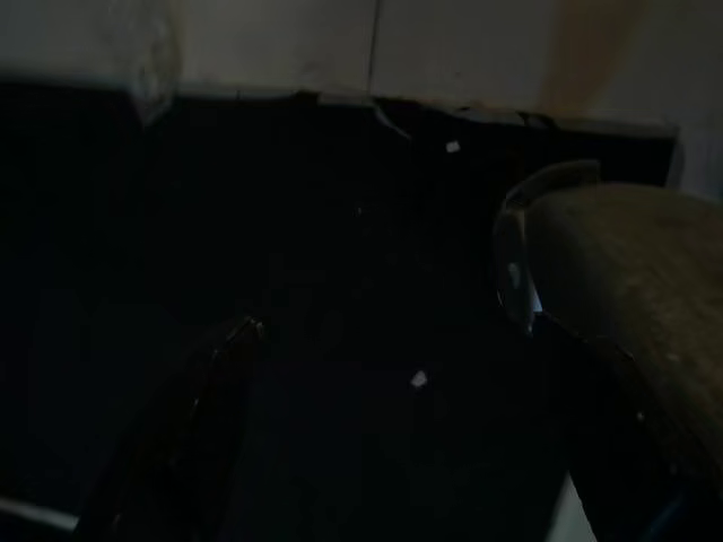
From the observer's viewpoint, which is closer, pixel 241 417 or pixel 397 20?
pixel 241 417

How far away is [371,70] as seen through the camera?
56.8 centimetres

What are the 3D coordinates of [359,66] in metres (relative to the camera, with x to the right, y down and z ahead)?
(-0.011, -0.252, 0.568)

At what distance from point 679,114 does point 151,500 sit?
2.114ft

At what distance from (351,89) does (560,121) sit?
0.26 metres

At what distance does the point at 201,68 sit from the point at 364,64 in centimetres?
21.0

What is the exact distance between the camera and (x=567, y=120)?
553 mm

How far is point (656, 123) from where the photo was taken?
1.759ft

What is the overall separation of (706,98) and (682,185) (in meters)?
0.10

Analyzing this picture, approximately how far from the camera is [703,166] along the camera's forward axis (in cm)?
54.2

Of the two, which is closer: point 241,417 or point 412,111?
point 241,417

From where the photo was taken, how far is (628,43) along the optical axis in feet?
1.69

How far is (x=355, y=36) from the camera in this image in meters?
0.56

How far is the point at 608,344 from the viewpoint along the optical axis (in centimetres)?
8.9

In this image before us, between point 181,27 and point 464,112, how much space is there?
373 millimetres

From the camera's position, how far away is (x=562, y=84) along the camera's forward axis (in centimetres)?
54.1

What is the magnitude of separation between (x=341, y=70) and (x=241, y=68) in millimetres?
130

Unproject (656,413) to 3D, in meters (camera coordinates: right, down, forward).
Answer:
(0.044, 0.022, 0.070)

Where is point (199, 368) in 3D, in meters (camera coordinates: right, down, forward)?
(-0.030, 0.018, 0.082)

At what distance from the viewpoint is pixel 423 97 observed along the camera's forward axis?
22.39 inches

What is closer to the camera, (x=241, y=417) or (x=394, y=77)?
(x=241, y=417)
